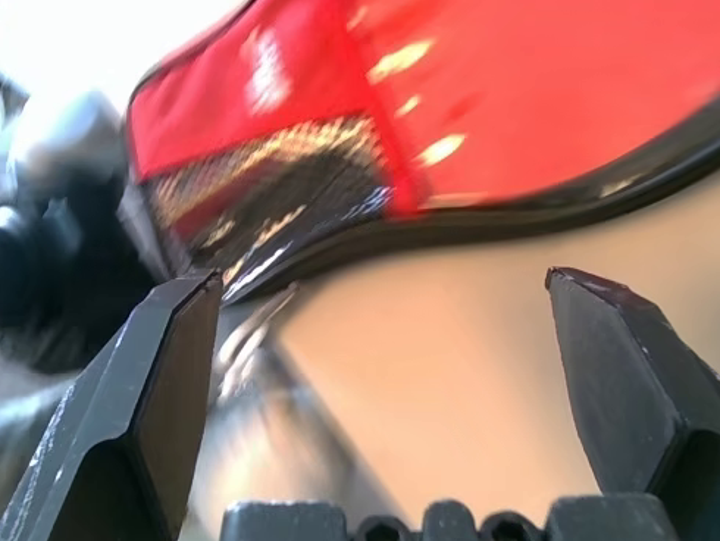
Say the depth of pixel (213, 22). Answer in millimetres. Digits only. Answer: 253
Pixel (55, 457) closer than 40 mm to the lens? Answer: No.
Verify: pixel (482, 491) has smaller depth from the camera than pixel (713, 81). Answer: No.
